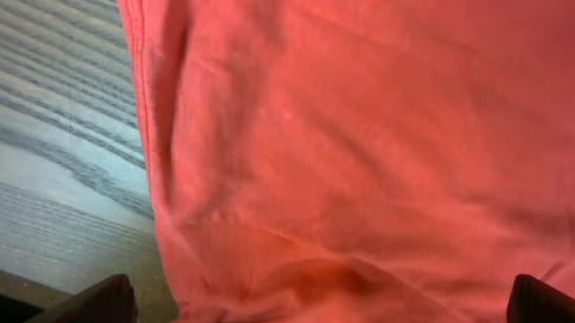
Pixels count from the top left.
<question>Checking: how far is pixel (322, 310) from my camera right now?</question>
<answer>23.0 cm</answer>
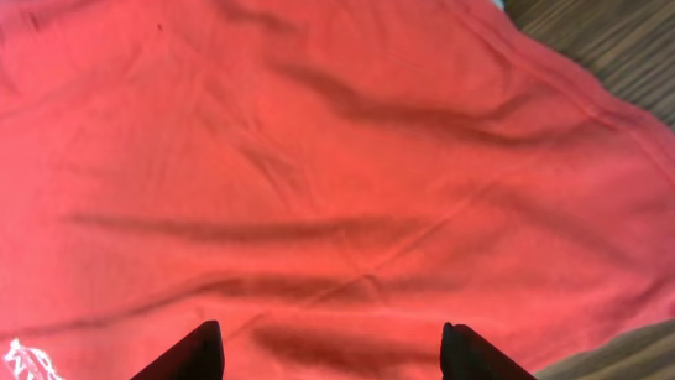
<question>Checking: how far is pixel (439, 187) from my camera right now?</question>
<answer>23.0 cm</answer>
